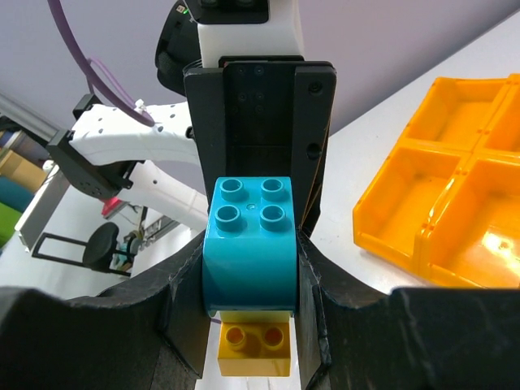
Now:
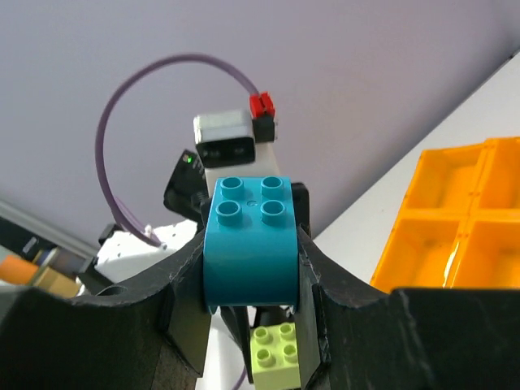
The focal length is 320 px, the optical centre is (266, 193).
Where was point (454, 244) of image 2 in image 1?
[448, 181]
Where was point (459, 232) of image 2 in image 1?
[457, 169]
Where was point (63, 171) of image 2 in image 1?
[21, 36]
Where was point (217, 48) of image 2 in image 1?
out of view
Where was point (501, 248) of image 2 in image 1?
[492, 190]
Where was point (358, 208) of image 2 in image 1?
[351, 131]
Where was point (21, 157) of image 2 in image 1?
out of view
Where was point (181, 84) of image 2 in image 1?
out of view
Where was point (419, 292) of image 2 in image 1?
on the gripper
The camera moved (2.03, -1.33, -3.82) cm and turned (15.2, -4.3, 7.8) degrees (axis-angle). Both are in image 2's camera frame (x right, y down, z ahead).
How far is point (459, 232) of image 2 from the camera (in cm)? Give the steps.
Match in image 1: (457, 169)
Lens distortion: small
Without the rotation = (457, 169) rotated by (-15.2, 4.3, -7.8) degrees = (493, 226)
Parallax in x = 493 − 459 = 34 px
Pixels from centre = 493 − 266 = 227 px
Depth = (focal length × move right − pixels from centre × move ahead) / parallax = (320 × 2.03 − 227 × (-3.82)) / 34 = (649.6 − (-867.14)) / 34 = 1516.74 / 34 = 44.6 cm
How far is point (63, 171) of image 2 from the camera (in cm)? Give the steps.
Match in image 1: (21, 36)
Lens distortion: small
Without the rotation = (21, 36) rotated by (-15.2, 4.3, -7.8) degrees = (62, 164)
Parallax in y = 164 − 171 = -7 px, too small to triangulate
Estimated depth ≈ 70.6 cm
